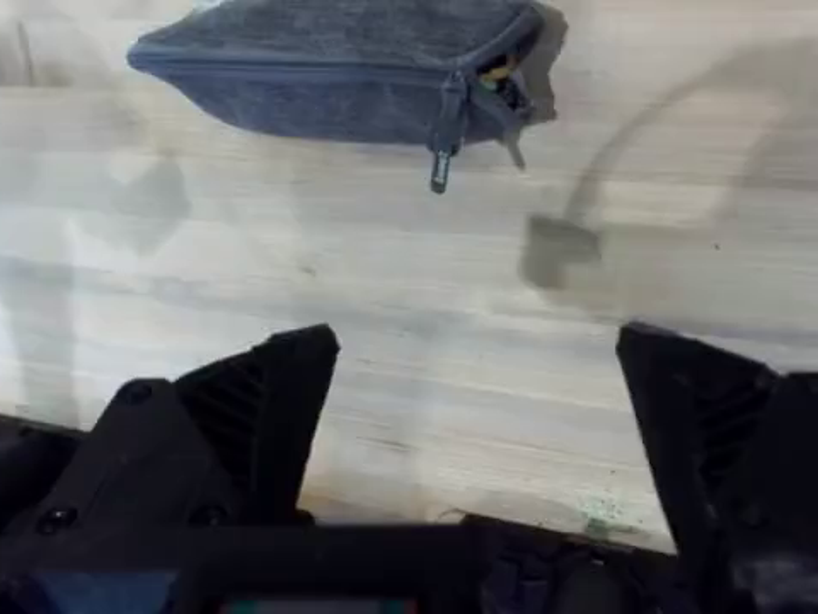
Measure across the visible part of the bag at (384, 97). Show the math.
True span ≈ 21.5 cm
Edge pixels: (186, 97), (553, 97)
Apparent span = 553 - 186 = 367 px
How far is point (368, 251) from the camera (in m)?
0.425
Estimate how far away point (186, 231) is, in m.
0.464
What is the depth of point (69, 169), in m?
0.482
